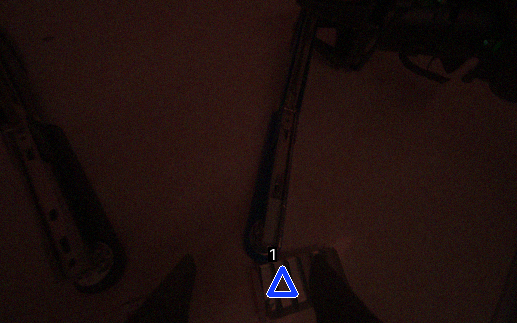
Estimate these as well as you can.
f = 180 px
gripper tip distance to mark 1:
9 centimeters
